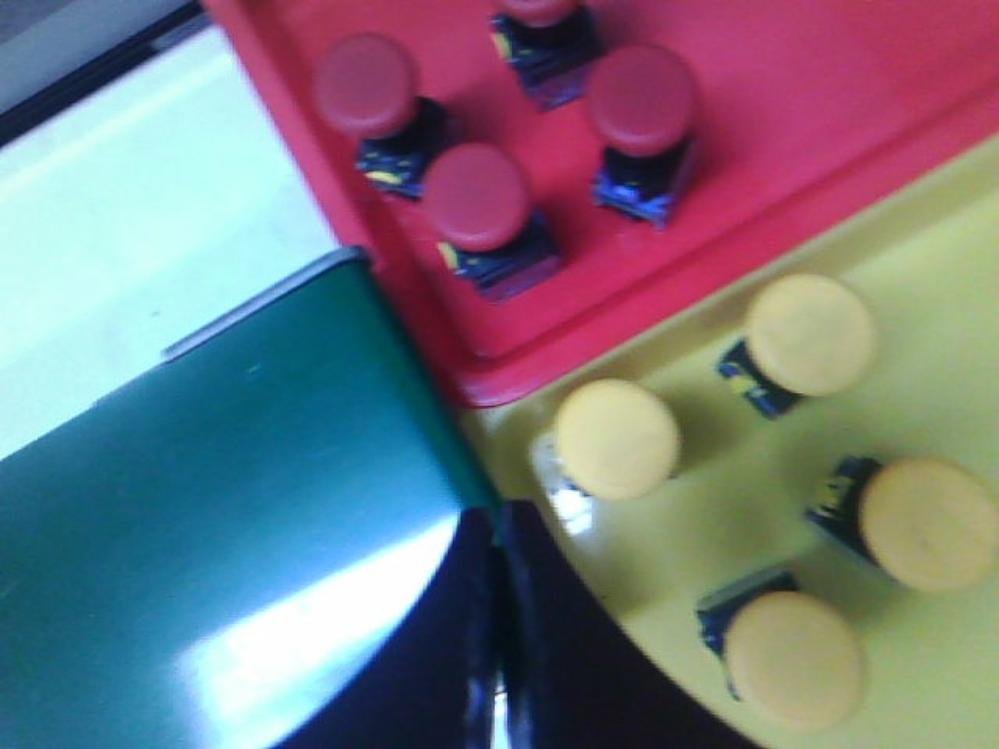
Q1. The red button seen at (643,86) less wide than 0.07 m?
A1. Yep

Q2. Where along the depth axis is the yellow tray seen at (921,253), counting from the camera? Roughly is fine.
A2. About 0.31 m

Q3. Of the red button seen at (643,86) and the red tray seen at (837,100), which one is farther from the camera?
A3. The red tray

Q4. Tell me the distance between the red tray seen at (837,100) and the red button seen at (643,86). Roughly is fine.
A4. About 0.12 m

